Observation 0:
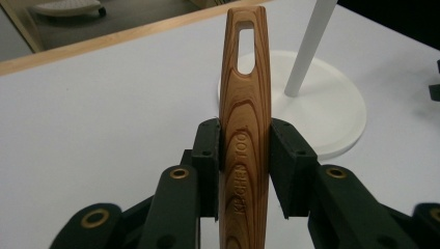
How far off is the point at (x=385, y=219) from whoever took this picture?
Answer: 50 millimetres
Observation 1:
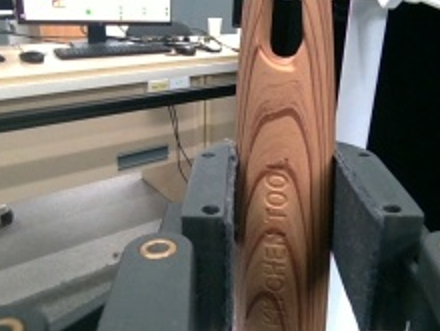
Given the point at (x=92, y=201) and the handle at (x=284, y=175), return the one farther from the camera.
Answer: The point at (x=92, y=201)
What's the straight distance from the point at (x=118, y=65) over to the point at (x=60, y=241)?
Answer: 833 millimetres
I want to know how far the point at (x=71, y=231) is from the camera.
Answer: 1991 millimetres
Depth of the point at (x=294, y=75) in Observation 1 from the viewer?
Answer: 91 millimetres
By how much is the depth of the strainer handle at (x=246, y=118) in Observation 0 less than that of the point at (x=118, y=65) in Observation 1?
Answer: 1492 millimetres
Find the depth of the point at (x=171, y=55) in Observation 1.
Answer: 1772 millimetres
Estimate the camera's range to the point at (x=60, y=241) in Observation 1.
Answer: 1915 millimetres
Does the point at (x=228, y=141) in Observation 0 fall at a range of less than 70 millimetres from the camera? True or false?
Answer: False
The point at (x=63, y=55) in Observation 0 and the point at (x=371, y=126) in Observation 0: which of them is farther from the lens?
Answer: The point at (x=63, y=55) in Observation 0
